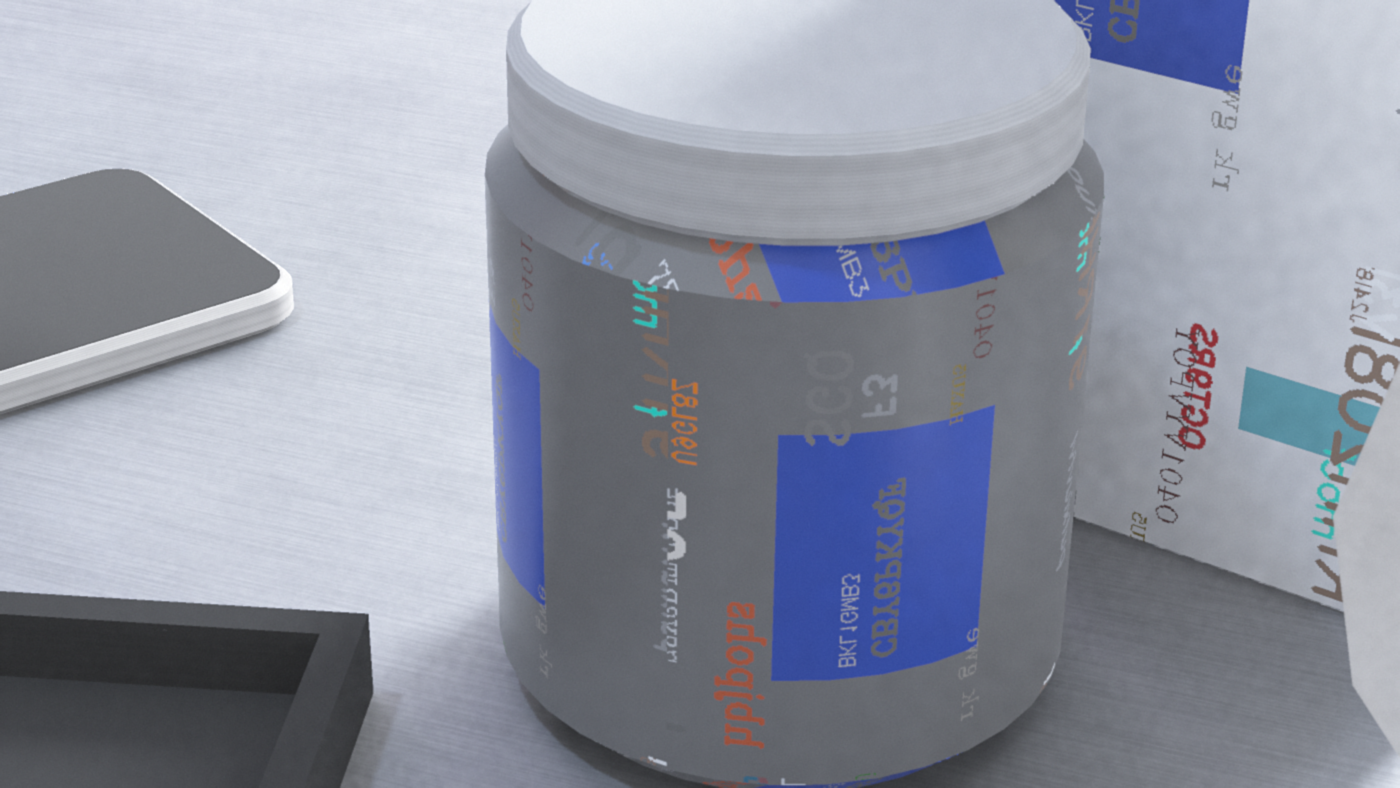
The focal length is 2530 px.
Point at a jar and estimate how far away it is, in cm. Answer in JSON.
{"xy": [789, 374], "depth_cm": 31.5}
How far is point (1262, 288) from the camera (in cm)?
38.0
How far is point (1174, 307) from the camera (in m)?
0.390
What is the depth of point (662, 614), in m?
0.337
